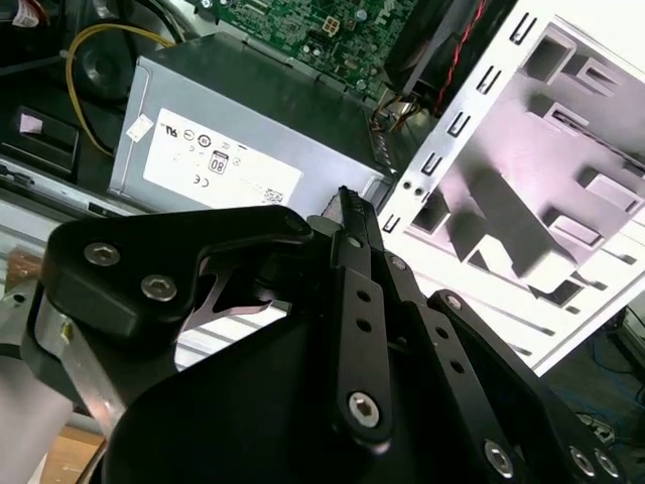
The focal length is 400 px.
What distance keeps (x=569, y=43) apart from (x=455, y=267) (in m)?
0.23

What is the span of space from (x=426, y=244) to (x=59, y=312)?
38.0 cm

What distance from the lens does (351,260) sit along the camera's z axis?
0.370ft

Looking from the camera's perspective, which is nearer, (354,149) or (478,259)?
(354,149)

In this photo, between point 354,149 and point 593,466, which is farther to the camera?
point 354,149

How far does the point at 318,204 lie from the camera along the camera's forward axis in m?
0.22

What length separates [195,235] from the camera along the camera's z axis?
9.4 centimetres

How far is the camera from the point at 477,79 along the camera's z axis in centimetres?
17.1

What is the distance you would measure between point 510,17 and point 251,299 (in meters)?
0.15

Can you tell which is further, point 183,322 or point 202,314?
point 202,314

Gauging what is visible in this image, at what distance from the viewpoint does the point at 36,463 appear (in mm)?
388

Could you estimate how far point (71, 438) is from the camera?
2.660 feet

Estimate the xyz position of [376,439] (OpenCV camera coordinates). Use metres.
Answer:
(0.009, 0.031, 0.062)

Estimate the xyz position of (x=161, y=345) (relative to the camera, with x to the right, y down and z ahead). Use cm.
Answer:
(-3.0, 2.0, 7.6)

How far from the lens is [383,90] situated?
0.32m

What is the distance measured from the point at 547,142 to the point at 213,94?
0.974 ft

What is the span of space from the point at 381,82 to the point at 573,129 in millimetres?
162

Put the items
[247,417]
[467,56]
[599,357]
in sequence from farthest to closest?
[599,357], [467,56], [247,417]

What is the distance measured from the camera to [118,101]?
34.4 centimetres

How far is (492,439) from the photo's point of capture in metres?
0.07

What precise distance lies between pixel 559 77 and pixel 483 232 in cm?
14.0

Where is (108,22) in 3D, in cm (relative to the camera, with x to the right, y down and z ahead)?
(-15.1, -15.3, 27.9)

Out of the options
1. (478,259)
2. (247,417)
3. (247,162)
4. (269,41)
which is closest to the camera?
(247,417)
